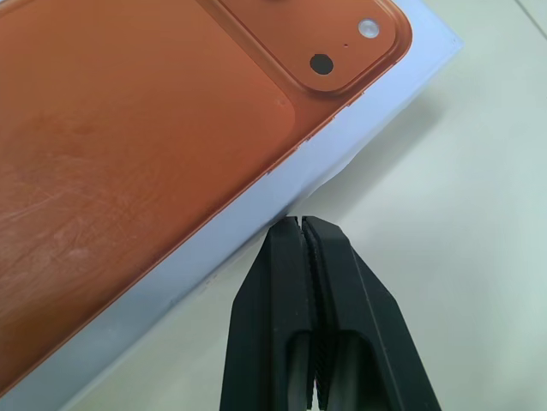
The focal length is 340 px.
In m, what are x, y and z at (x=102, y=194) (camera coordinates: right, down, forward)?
(-0.043, -0.003, 0.083)

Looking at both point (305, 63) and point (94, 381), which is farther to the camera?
point (305, 63)

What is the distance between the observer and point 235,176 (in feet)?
0.29

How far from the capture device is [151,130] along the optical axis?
90 mm

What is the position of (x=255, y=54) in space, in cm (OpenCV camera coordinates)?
(-0.5, -4.4, 9.7)

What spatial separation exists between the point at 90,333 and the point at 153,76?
67 millimetres

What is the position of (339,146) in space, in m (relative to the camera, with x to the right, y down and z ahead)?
(0.017, -0.016, 0.089)

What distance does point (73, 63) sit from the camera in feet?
0.30

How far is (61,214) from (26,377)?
0.04 meters

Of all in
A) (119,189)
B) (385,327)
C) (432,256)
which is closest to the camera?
(385,327)

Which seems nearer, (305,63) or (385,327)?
(385,327)

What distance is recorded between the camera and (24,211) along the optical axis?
3.15 inches

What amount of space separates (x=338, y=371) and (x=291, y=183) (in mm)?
44

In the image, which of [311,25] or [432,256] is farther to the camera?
[432,256]

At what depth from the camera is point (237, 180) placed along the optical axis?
88mm

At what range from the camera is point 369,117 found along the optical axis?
0.09 m

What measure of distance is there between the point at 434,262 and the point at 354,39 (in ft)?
0.29

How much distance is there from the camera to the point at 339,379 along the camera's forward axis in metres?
0.06

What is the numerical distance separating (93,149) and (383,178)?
0.345 feet

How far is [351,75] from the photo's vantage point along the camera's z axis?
0.10 m

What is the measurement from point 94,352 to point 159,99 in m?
0.06

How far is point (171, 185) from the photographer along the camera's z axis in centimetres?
8.6

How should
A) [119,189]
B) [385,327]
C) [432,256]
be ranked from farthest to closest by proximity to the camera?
[432,256] → [119,189] → [385,327]
